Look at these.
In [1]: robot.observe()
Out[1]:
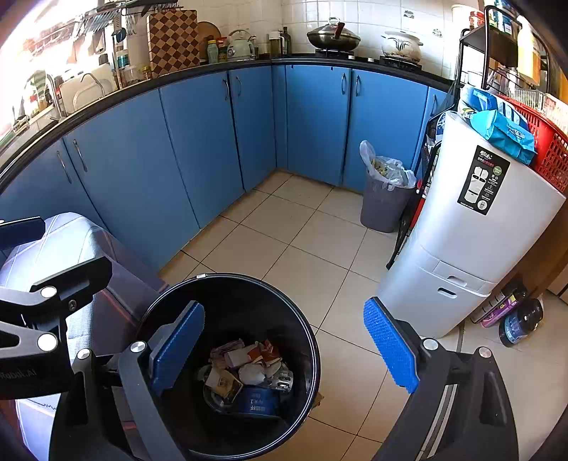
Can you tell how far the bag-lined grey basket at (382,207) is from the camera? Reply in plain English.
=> It's about 953 millimeters away.
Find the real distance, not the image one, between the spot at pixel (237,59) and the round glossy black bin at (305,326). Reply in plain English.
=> I'd say 1512 millimeters.
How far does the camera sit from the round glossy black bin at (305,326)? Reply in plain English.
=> That's 213 millimeters.
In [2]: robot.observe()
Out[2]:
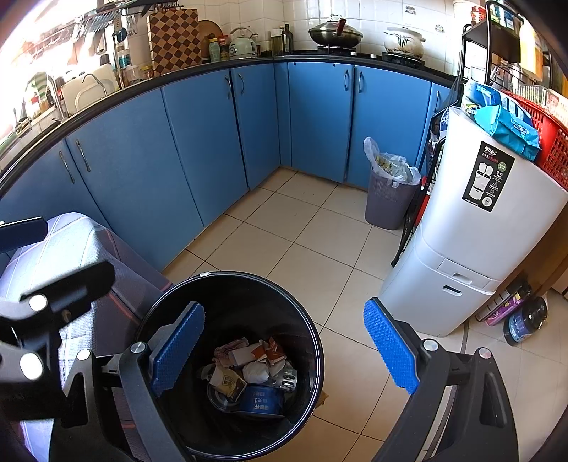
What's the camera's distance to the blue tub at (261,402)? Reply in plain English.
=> Close to 294 millimeters.
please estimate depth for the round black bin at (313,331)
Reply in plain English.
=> It's roughly 206 millimeters from the lens.
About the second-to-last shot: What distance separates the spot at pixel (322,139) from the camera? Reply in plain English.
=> About 1128 millimeters.
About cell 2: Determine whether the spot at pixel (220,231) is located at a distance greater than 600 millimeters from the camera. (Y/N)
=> Y
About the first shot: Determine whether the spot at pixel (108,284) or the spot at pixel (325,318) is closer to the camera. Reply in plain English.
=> The spot at pixel (108,284) is closer to the camera.
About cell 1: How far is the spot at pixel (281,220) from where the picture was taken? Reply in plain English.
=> I'd estimate 1128 millimeters.
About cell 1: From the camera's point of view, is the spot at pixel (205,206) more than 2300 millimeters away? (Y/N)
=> N
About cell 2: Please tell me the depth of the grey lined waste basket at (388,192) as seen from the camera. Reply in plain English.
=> Estimated at 880 millimeters.
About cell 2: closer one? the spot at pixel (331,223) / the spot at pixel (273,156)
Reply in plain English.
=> That would be the spot at pixel (331,223).
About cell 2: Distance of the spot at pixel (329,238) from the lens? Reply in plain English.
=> It's 1020 millimeters away.
